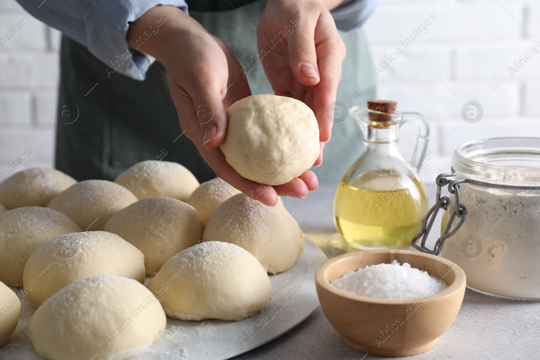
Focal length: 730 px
- the coarse salt near (389, 281) z distance from camera: 487 millimeters.
- the glass oil bottle near (382, 182) distance to camera: 629 millimeters.
- depth of the raw dough ball near (79, 262): 524 millimeters.
- far object the spot at (495, 148) vs the spot at (240, 276): The spot at (495, 148).
- lens-to-spot at (486, 199) distance: 540 millimeters.
- the spot at (65, 248) z distance from camera: 532 millimeters.
- Euclidean the glass oil bottle near (382, 182)–the raw dough ball near (79, 262): 264 millimeters.
- distance between the coarse salt near (389, 281) and the spot at (65, 248): 235 millimeters.
